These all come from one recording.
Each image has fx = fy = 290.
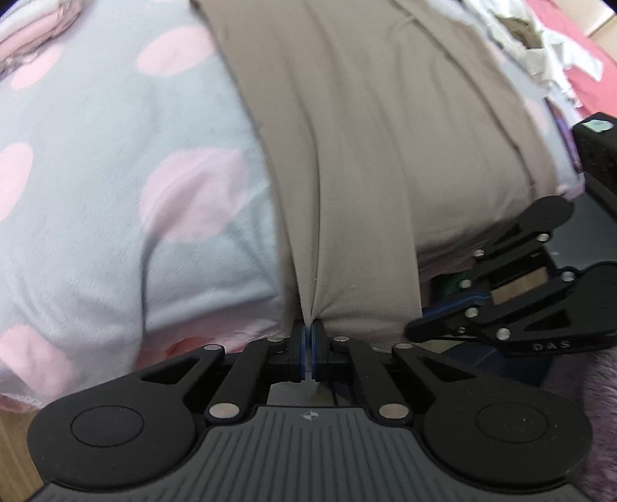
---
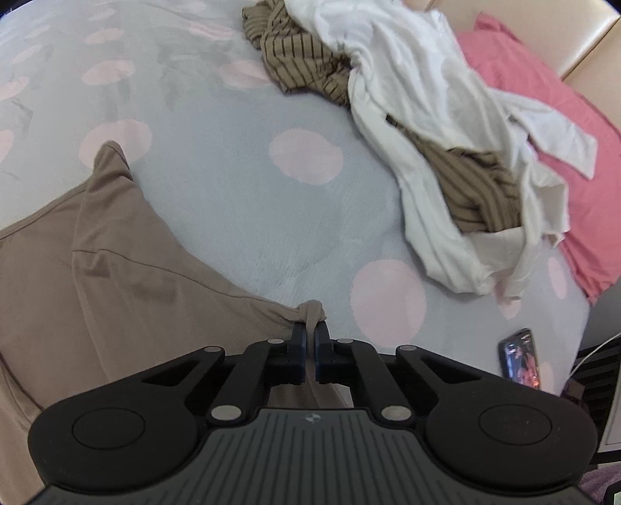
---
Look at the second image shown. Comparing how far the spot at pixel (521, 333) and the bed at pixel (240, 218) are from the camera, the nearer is the bed at pixel (240, 218).
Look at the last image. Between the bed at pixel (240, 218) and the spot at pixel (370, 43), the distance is 25.9 cm.
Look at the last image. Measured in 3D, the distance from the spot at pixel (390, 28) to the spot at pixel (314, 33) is 9.5 cm.
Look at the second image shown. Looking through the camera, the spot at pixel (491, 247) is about 23.5 cm away.
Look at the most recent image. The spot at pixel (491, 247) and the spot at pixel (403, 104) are 17.4 cm apart.
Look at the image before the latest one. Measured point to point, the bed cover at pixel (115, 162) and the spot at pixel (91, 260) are 6.9 cm apart.
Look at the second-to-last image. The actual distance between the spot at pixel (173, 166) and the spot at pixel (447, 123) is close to 24.2 cm.
